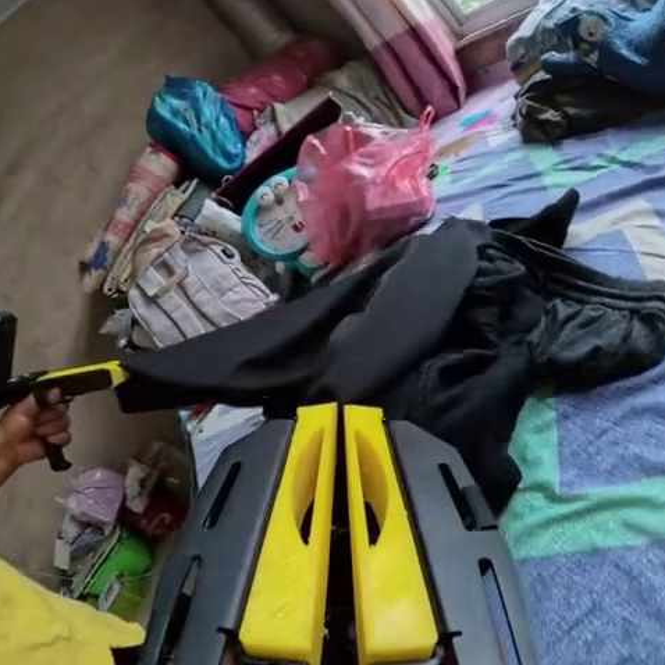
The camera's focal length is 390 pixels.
Compare the depth of pixel (291, 594) and pixel (558, 543). Which is farther? Answer: Looks like pixel (558, 543).
What's the distance to pixel (18, 298) from the camera position? Answer: Roughly 1639 millimeters.
Please tell me the depth of pixel (184, 107) as seen from the camera. Answer: 1421 millimeters from the camera.
